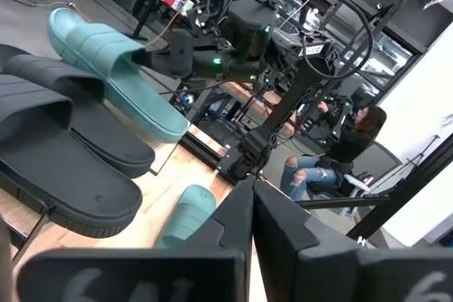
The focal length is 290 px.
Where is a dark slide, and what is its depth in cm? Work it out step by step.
Pixel: (100, 131)
Endpoints: (3, 44), (153, 159)
Span in the image = sqrt((153 - 3)**2 + (159 - 44)**2) = 189 px
True span ~ 24.0 cm
Distance = focal length * true span / span in the image = 290 * 24.0 / 189 = 36.8 cm
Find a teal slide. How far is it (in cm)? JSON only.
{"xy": [94, 48], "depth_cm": 41.5}
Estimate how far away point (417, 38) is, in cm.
423.4
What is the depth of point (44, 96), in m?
0.269
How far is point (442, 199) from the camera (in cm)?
392.1
